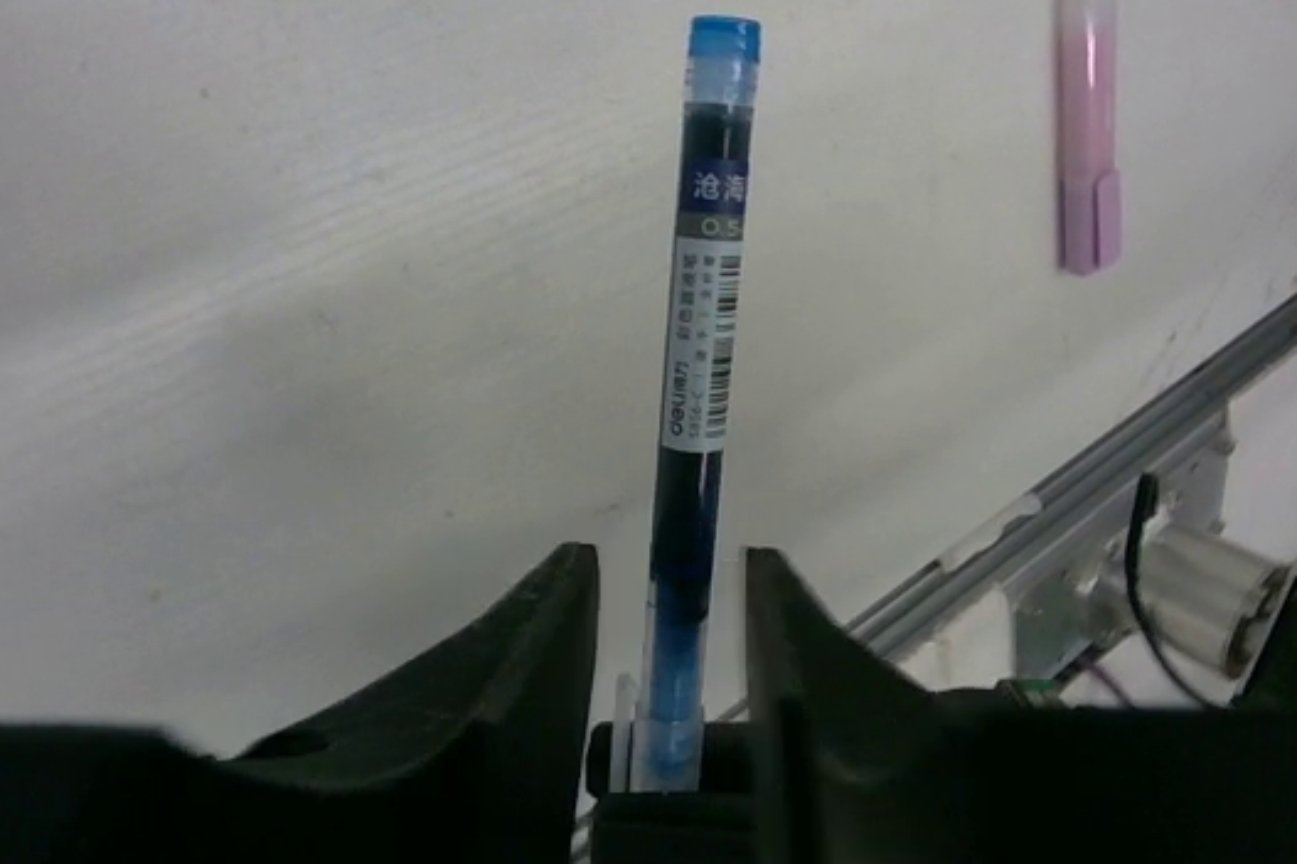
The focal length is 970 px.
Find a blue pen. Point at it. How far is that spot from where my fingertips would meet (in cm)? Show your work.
Where the fingertips would meet: pixel (667, 562), depth ~ 14.9 cm
Blue pen: pixel (724, 43), depth ~ 13.1 cm
Ahead = object depth - fingertip depth = 13.1 - 14.9 = -1.8 cm
Right of the fingertips ~ 0.8 cm
Down from the fingertips ~ -7.3 cm
Distance = sqrt(ahead**2 + right**2 + down**2) = sqrt((-1.8)**2 + 0.8**2 + (-7.3)**2) = 7.6 cm
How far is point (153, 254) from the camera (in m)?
0.206
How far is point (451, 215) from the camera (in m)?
0.243
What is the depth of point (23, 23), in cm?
17.9
